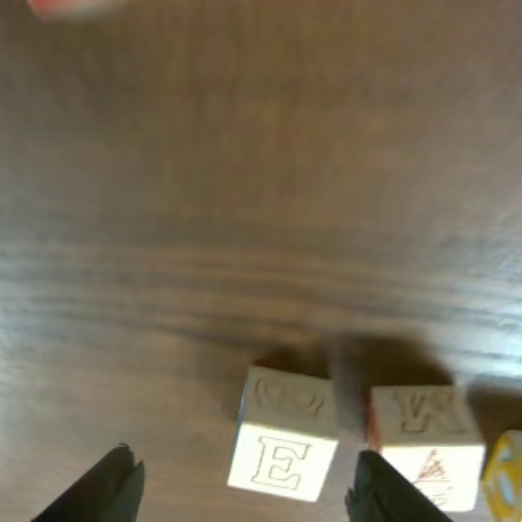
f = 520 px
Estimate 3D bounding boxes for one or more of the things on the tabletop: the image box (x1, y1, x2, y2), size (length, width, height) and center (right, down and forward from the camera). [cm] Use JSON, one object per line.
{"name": "wooden letter block", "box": [227, 367, 338, 501], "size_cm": [3.0, 2.9, 3.1], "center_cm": [0.7, 5.6, 17.4]}

